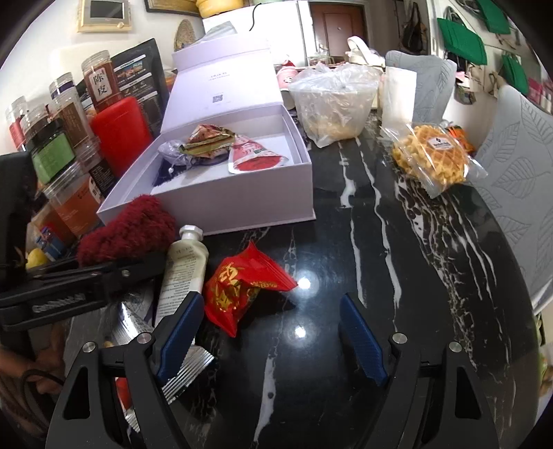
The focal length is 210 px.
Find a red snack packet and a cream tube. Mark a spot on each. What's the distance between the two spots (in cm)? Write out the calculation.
Red snack packet: pixel (242, 290), depth ≈ 12.5 cm
Cream tube: pixel (183, 269), depth ≈ 14.8 cm
Gap across the image ≈ 4.8 cm
Depth gap = 14.8 - 12.5 = 2.3 cm
Total distance = √(gap across the image² + depth gap²) = √(4.8² + 2.3²) = 5.3 cm
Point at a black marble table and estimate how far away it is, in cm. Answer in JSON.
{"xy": [380, 276], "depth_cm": 14.5}
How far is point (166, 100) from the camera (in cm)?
35.2
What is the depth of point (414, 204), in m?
0.189
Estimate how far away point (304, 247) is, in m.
0.176
